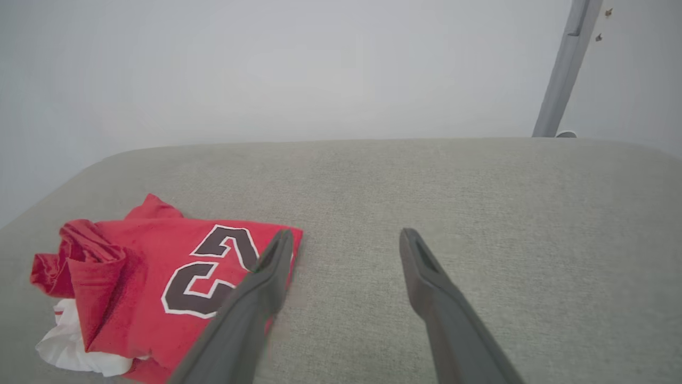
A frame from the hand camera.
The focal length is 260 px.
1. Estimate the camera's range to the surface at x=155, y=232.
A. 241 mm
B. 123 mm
A. 241 mm
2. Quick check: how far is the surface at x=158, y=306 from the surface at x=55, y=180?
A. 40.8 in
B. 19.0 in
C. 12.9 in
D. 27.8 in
A. 40.8 in
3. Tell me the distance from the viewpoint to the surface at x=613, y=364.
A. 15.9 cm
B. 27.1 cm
A. 15.9 cm
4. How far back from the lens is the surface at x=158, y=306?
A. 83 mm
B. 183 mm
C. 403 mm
B. 183 mm
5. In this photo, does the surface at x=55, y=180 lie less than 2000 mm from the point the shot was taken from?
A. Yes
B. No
A. Yes
